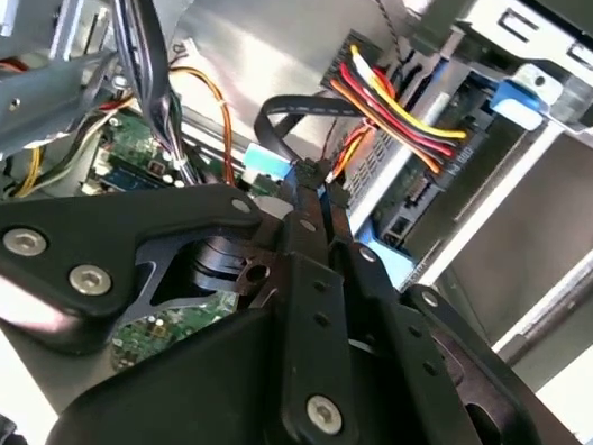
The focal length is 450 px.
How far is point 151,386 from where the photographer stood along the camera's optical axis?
0.062 meters

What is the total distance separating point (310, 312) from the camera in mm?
83

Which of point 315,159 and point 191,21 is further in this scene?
point 315,159

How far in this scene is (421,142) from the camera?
16.3 cm

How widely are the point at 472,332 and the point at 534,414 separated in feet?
0.081

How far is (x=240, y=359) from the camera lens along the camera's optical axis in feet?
0.243

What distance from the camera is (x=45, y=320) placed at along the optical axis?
0.063 meters

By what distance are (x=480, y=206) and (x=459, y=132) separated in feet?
0.117

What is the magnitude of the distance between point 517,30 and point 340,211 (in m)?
0.075

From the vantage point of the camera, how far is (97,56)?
0.744 ft

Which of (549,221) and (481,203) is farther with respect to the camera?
(549,221)

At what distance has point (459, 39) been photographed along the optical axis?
0.183 metres

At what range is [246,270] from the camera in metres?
0.112

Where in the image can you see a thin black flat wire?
[275,121]

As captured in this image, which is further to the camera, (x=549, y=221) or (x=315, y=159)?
(x=315, y=159)

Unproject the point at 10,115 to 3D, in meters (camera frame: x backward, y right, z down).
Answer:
(-0.182, -0.121, -0.045)

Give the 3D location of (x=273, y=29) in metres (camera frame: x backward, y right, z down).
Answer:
(-0.292, -0.015, -0.126)

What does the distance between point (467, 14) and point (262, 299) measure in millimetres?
105
